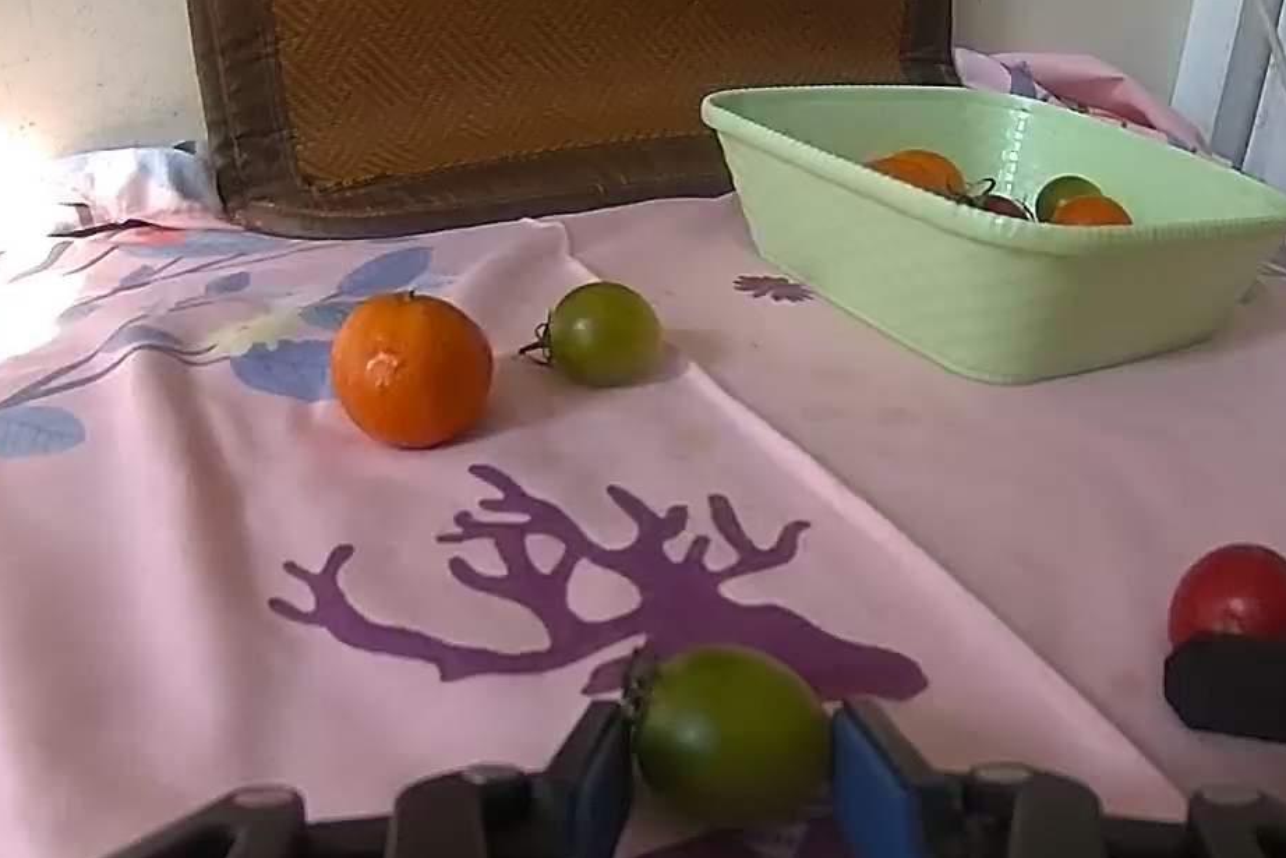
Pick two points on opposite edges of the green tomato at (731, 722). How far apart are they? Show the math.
Physical size ≈ 2.7 cm
Edge pixels: (731, 646), (731, 826)
Size in pixels = 826 - 646 = 180 px
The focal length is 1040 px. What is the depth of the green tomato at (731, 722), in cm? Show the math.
Distance = focal length · physical size / size in pixels = 1040 · 2.7 / 180 = 15.6 cm
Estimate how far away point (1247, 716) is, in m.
0.17
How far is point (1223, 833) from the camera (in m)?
0.09
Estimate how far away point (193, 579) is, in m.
0.19
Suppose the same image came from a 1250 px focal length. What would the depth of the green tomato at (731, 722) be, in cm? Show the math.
Distance = focal length · physical size / size in pixels = 1250 · 2.7 / 180 = 18.8 cm
